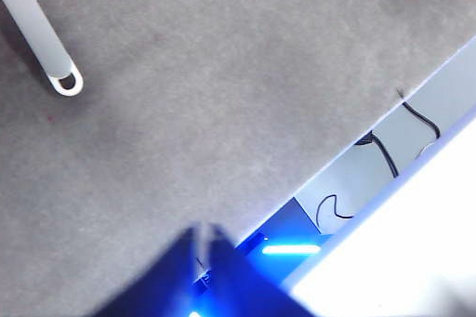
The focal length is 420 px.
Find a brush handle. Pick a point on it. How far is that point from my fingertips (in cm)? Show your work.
Where the fingertips would meet: pixel (206, 254), depth ≈ 12.3 cm
Brush handle: pixel (25, 19), depth ≈ 27.2 cm
Forward = object depth - fingertip depth = 27.2 - 12.3 = 14.9 cm
Right of the fingertips ≈ -11.5 cm
Down from the fingertips ≈ -11.6 cm
Straight-line distance = √(forward² + right² + down²) = √(14.9² + (-11.5)² + (-11.6)²) = 22.1 cm
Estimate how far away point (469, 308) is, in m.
0.343
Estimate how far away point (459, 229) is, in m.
0.350
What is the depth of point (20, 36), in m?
0.288
